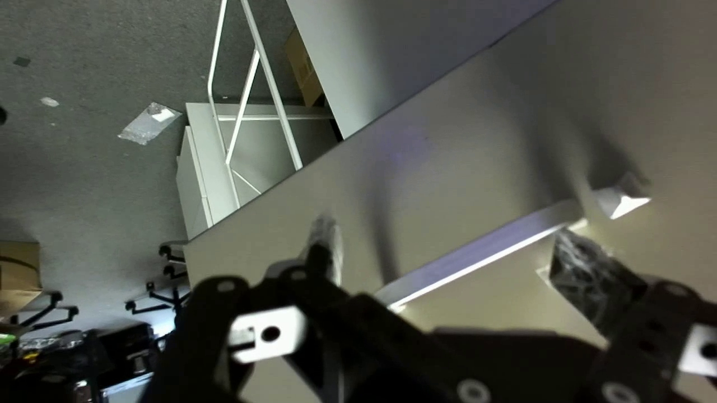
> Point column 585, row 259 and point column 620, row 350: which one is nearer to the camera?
Point column 620, row 350 sits closer.
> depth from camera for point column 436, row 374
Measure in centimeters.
Maybe 7.2 centimeters.
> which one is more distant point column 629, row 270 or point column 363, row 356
Point column 629, row 270 lies farther out.
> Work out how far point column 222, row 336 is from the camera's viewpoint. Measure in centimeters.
Its depth is about 9.0 centimeters.
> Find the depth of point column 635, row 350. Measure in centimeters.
I'd say 8.1 centimeters.
